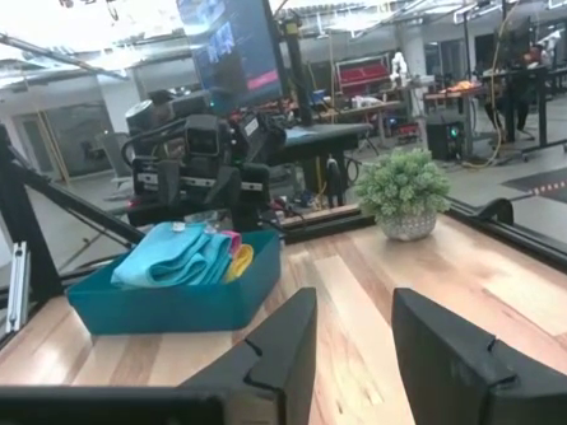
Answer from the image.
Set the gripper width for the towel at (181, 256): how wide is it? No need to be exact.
5in
